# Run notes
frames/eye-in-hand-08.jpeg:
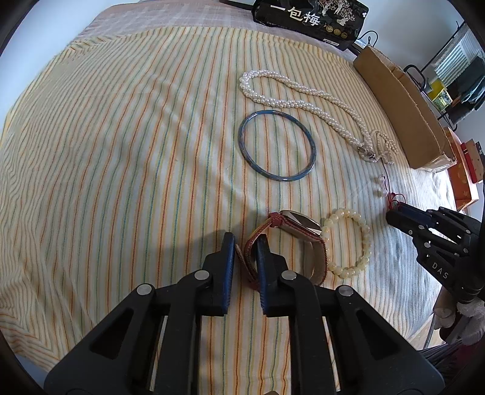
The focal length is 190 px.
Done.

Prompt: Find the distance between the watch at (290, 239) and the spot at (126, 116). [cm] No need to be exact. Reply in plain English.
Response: Measured point to point, the watch at (290, 239) and the spot at (126, 116) are 17 centimeters apart.

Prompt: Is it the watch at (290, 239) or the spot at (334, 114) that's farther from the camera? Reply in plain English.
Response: Of the pair the watch at (290, 239) and the spot at (334, 114), the one farther out is the spot at (334, 114).

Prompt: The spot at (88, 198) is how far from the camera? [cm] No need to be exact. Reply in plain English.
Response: The spot at (88, 198) has a depth from the camera of 10 centimeters.

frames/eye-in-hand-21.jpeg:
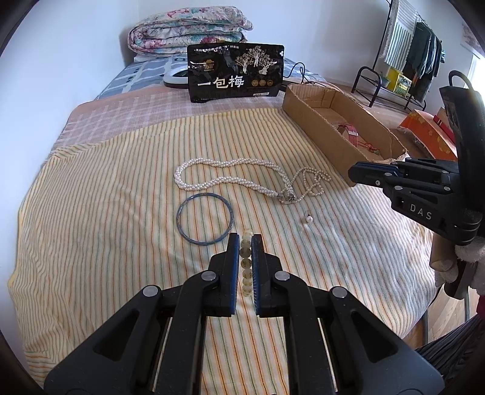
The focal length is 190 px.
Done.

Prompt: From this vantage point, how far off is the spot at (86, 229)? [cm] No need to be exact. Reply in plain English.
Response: From the look of it, the spot at (86, 229) is 19 centimeters from the camera.

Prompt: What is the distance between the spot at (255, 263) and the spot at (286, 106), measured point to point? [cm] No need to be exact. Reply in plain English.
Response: The estimated distance from the spot at (286, 106) to the spot at (255, 263) is 38 centimeters.

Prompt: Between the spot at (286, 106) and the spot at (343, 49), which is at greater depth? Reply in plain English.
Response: Comparing the spot at (343, 49) and the spot at (286, 106), the more distant object is the spot at (343, 49).

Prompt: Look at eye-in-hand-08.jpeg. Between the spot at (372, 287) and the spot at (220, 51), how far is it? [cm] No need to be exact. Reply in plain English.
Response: Measured in 3D, the distance from the spot at (220, 51) to the spot at (372, 287) is 31 centimeters.

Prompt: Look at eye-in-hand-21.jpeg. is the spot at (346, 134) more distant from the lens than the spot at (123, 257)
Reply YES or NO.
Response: YES

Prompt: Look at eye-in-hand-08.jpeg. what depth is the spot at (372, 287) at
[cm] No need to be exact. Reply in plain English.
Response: Seen from the camera, the spot at (372, 287) lies at a depth of 13 centimeters.

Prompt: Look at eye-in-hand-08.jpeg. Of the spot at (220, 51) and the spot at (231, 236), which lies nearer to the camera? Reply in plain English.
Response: Of the spot at (220, 51) and the spot at (231, 236), the camera is closer to the spot at (231, 236).

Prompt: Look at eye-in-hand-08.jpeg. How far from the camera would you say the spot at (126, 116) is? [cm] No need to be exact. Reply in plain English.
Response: The spot at (126, 116) lies at roughly 13 centimeters from the camera.

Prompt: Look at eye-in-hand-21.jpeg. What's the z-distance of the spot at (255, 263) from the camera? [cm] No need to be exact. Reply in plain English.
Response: From the lens, the spot at (255, 263) is about 9 centimeters away.

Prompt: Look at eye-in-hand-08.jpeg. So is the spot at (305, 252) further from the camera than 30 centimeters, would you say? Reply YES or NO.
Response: NO

